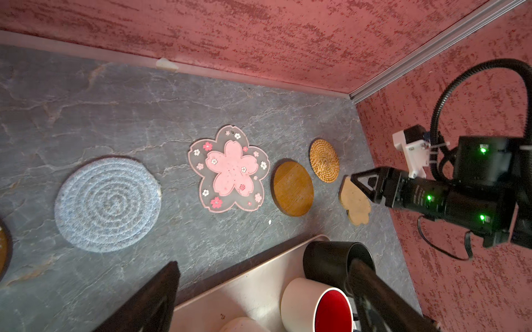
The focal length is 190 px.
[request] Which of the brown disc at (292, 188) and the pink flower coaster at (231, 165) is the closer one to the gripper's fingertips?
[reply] the pink flower coaster
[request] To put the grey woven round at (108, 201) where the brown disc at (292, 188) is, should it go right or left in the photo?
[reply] right
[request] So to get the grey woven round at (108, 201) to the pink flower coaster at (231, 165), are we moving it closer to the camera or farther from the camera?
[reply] farther
